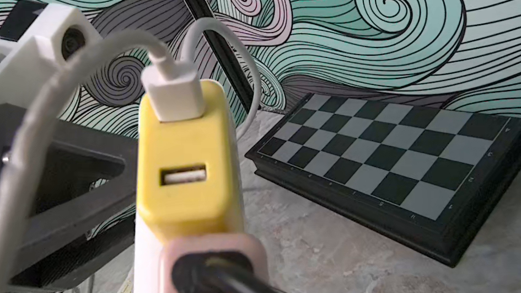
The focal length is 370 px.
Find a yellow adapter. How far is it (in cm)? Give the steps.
Position in the image: (188, 195)
Endpoints: (138, 166), (236, 156)
Size in pixels = √((236 − 138)² + (166 − 156)²) = 99 px
Actual size ≈ 2.6 cm
Distance from the camera = focal length × actual size ÷ size in pixels = 370 × 2.6 ÷ 99 = 9.7 cm
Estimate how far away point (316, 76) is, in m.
0.685
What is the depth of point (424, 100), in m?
0.529
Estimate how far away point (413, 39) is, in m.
0.489
